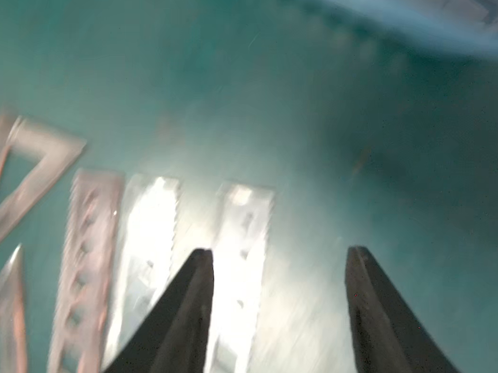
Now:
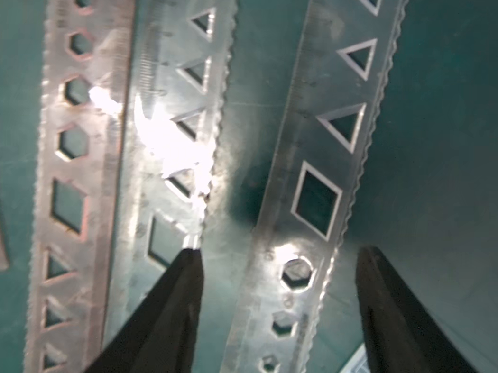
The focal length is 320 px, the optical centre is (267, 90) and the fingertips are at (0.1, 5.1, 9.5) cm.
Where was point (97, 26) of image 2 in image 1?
[95, 237]
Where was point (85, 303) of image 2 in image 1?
out of view
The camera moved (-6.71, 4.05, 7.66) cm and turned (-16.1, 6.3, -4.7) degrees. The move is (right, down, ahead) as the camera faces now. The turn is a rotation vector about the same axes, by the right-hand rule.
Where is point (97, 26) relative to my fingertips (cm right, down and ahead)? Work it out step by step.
In image 1: (95, 237)
Lens distortion: small, but non-square pixels can throw off triangulation
Estimated depth: about 11.7 cm
Right of the camera = (x - centre x) * depth / focal length = (97 - 267) * 11.7 / 320 = -6.2 cm
Down from the camera = (y - centre y) * depth / focal length = (26 - 90) * 11.7 / 320 = -2.3 cm
Offset = (right, down, depth) - fingertips = (-6.2, -2.3, 11.7) - (0.1, 5.1, 9.5) = (-6.3, -7.4, 2.2) cm
Between the fingers? no
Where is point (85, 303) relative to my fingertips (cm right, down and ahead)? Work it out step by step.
In image 1: out of view, so can't triangulate
Estimated depth: about 12.8 cm
Right of the camera: about -7.3 cm
Down from the camera: about 8.0 cm
Offset = (right, down, depth) - fingertips = (-7.3, 8.0, 12.8) - (0.1, 5.1, 9.5) = (-7.4, 2.9, 3.3) cm
Between the fingers? no
